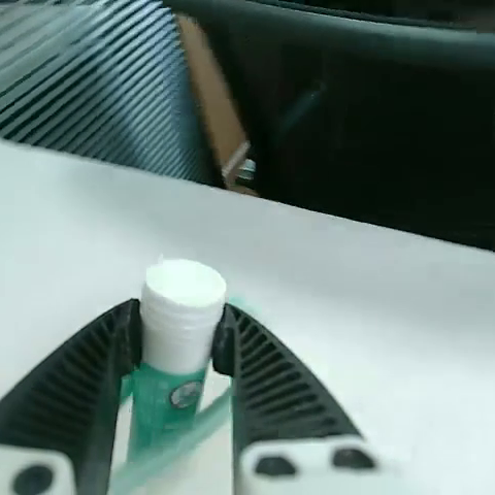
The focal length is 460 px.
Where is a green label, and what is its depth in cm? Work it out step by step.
Location: (166, 399)
Edges: (133, 410), (194, 415)
Size in pixels = sqrt((194 - 133)**2 + (415 - 410)**2) = 61 px
Real size ~ 1.9 cm
Distance = focal length * real size / size in pixels = 460 * 1.9 / 61 = 14.3 cm
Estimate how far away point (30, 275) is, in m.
0.423
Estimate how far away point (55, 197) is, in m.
0.486
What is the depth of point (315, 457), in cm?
7.6
